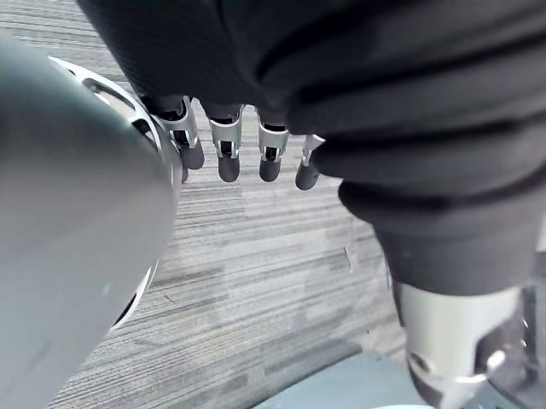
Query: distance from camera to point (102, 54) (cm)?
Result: ~52 cm
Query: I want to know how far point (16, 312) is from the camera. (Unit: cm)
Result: ~6 cm
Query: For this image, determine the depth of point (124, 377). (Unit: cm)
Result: ~53 cm
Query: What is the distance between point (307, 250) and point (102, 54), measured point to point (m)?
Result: ~0.64 m
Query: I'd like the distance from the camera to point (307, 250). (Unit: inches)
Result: ~28 in
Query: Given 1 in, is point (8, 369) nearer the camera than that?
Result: No
